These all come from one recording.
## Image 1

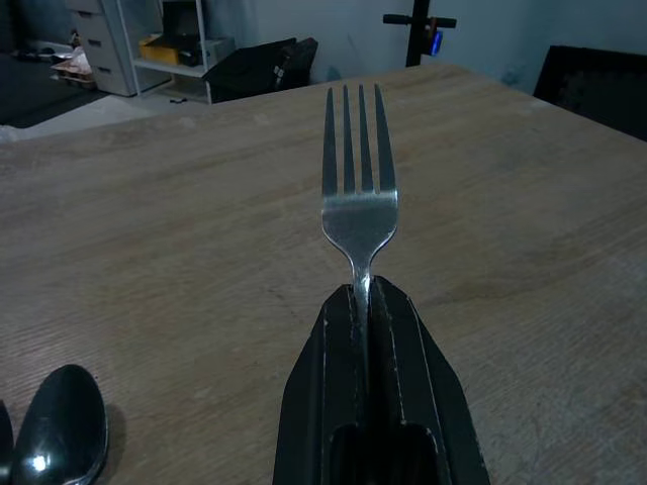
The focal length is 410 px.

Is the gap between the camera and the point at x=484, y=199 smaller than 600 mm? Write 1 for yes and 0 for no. 1
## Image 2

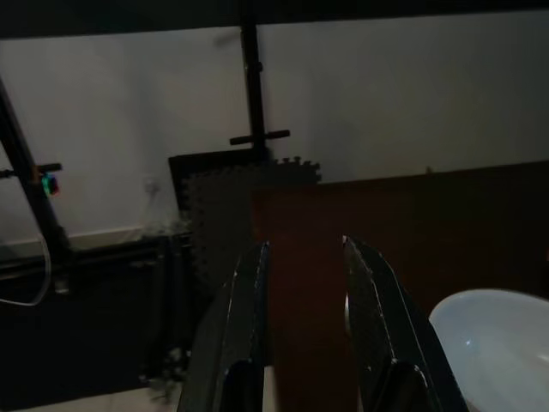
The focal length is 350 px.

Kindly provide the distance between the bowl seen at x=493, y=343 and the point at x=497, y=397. Approx. 49 mm.
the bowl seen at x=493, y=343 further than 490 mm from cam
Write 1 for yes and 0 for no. 0
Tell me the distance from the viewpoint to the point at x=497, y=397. Approx. 265 mm.
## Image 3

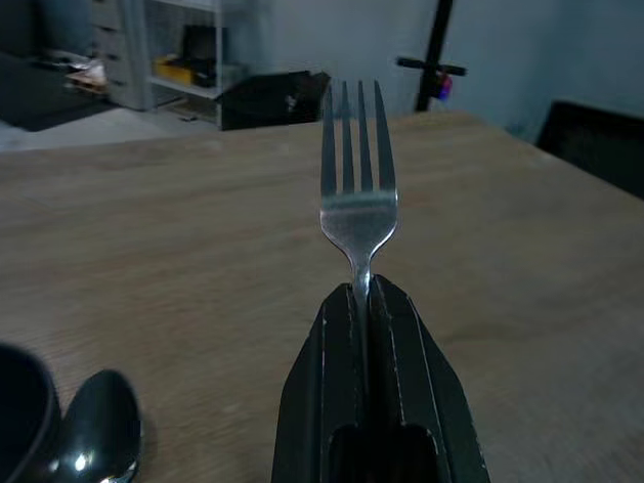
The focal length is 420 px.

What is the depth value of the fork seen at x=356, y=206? Approx. 125 mm.
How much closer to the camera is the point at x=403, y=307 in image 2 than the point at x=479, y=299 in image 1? 199 mm.
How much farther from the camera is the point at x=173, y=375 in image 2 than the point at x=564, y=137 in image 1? 482 mm.
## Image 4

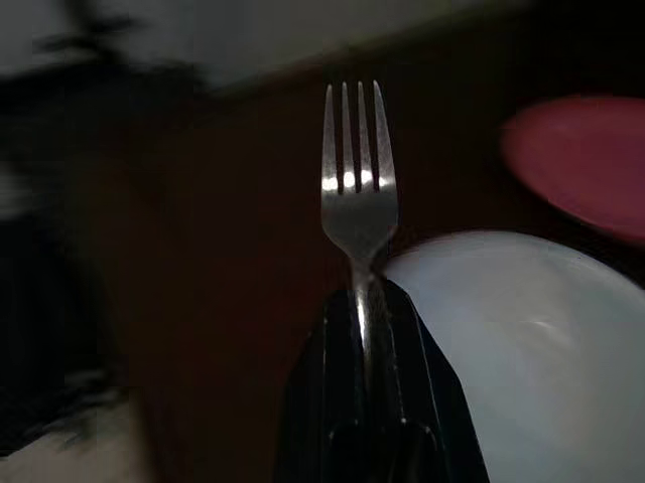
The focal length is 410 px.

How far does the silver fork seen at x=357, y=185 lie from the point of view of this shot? Approx. 122 mm.
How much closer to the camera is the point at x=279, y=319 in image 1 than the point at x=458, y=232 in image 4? 55 mm.
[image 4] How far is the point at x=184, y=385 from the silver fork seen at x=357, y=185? Approx. 206 mm.
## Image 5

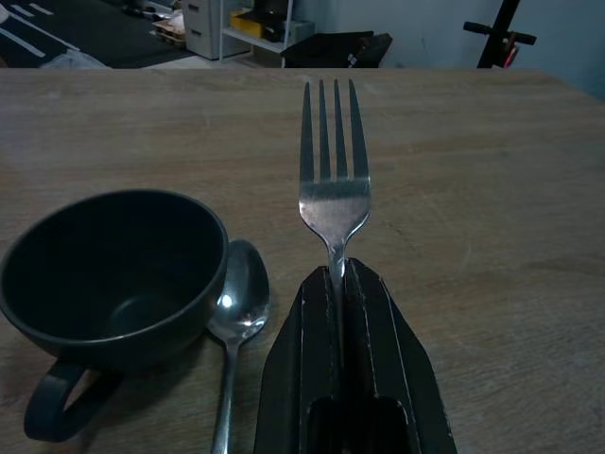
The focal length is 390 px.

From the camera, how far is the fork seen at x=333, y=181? Approx. 124 mm.
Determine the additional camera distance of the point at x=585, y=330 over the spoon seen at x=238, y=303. Approx. 33 mm.
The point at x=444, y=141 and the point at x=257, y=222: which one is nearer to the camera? The point at x=257, y=222.
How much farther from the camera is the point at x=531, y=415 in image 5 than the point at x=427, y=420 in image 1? 133 mm.
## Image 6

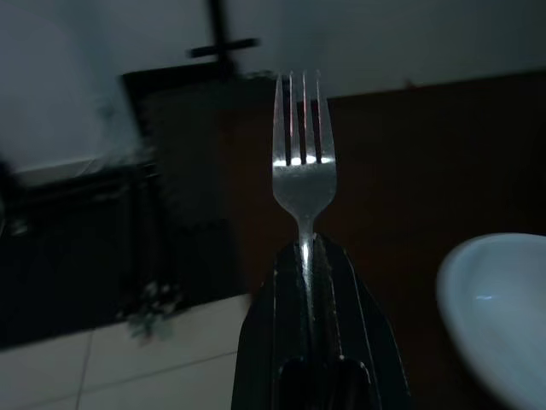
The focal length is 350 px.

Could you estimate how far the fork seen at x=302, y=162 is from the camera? Approx. 126 mm.
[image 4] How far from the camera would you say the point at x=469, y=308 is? Approx. 253 mm.
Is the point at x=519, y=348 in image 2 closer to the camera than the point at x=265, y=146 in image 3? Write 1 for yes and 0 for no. 1
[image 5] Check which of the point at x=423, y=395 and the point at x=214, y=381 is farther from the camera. The point at x=214, y=381.
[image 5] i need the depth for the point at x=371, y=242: Approx. 285 mm.
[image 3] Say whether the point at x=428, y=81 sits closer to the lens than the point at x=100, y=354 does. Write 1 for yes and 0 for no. 0
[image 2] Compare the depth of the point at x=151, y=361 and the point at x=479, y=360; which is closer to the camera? The point at x=479, y=360.
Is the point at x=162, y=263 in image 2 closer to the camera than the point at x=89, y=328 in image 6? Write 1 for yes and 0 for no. 0
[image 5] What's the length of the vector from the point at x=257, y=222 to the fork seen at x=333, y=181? Approx. 170 mm.
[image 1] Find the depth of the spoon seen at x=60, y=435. Approx. 184 mm.
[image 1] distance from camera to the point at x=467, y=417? Approx. 67 mm.
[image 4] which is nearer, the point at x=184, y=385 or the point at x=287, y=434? The point at x=287, y=434.
